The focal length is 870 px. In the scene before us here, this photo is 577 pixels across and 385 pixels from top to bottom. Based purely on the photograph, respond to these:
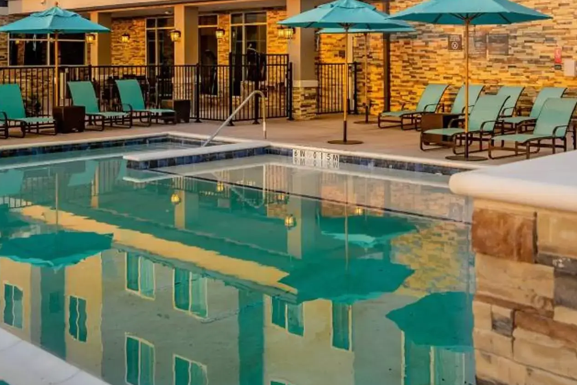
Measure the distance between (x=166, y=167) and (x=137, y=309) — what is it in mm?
8200

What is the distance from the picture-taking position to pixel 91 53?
93.0 feet

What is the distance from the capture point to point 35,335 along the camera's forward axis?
20.2 feet

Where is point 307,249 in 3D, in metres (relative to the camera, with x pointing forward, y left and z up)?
(8.71, -0.20, -0.57)

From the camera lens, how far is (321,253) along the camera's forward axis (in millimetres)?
8522

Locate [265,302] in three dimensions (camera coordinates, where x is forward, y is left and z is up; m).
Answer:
(6.93, 0.17, -0.87)

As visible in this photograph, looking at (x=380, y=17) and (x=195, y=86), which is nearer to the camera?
(x=380, y=17)

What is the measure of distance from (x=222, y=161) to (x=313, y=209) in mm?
5160

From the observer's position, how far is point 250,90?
23.7 metres

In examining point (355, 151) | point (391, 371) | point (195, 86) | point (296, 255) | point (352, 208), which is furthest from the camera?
point (195, 86)

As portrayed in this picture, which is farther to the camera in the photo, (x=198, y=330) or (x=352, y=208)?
(x=352, y=208)

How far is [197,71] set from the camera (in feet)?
75.5

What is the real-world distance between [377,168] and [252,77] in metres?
11.8

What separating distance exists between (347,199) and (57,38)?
1402 cm

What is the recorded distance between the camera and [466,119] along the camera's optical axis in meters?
15.6

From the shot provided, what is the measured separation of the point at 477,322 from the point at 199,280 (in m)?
5.73

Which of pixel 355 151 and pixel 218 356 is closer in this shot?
pixel 218 356

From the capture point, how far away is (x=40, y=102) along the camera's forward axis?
74.9ft

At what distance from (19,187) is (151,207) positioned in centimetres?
287

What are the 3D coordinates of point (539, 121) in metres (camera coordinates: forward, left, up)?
(15.20, -4.46, 1.27)

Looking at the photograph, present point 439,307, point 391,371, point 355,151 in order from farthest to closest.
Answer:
1. point 355,151
2. point 439,307
3. point 391,371

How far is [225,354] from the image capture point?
18.7 feet

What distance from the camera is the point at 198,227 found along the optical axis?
9982 millimetres
